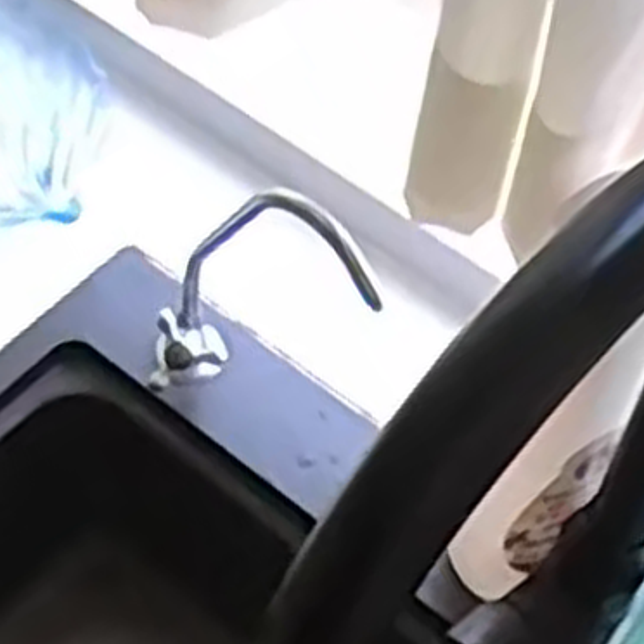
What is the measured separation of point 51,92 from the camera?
34.01 inches

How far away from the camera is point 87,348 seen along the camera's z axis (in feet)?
2.57

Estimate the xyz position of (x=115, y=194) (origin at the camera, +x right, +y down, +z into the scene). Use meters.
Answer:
(-0.128, -0.080, 0.825)

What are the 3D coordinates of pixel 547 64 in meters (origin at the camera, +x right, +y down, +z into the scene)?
(0.080, -0.091, 0.462)

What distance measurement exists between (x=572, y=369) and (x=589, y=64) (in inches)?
7.92

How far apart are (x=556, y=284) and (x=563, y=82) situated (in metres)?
0.20

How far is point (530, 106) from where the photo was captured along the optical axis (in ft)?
1.57

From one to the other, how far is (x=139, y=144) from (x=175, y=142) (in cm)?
2.3

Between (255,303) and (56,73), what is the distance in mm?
218

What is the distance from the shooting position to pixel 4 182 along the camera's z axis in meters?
0.82

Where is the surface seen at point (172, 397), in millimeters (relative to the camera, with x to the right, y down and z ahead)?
(-83, 41, 750)

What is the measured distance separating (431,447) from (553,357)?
0.107 feet

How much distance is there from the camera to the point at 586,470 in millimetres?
610

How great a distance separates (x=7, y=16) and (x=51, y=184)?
16.5 centimetres

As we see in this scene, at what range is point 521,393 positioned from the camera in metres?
0.29

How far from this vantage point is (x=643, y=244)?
0.30 metres

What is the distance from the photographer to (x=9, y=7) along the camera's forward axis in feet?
3.02

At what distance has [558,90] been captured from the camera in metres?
0.47
